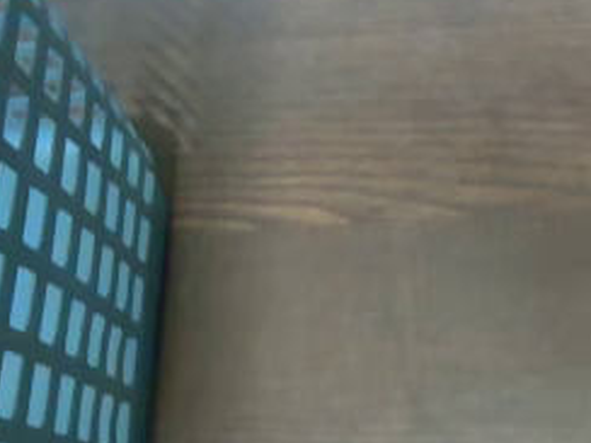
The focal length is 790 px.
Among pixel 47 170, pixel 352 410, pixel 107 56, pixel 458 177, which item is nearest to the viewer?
pixel 47 170

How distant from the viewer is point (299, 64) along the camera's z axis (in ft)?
1.830

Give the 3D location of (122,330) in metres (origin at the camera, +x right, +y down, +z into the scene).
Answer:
(-0.089, 0.059, 0.441)

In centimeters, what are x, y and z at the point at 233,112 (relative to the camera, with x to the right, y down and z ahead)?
(-3.8, -7.3, 55.7)

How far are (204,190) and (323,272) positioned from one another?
0.334ft

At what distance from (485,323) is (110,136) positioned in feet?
0.753

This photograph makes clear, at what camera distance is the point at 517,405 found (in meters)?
0.428

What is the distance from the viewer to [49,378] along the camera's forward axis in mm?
365

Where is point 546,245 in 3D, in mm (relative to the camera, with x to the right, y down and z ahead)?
(151, 14, 458)

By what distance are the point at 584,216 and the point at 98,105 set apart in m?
0.278

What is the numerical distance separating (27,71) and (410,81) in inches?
9.76

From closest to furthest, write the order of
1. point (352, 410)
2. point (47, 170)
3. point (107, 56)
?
point (47, 170), point (352, 410), point (107, 56)

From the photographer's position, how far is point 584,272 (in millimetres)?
445

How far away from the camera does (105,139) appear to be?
43.8 cm

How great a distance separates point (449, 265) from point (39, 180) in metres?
0.228

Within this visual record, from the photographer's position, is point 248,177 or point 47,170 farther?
point 248,177

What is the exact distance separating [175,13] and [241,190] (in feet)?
0.504

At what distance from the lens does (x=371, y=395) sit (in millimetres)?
455

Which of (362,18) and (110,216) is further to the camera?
(362,18)

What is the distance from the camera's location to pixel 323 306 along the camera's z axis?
0.485 meters

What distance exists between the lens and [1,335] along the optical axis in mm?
332

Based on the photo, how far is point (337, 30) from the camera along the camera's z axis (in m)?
0.560

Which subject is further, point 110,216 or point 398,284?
point 398,284
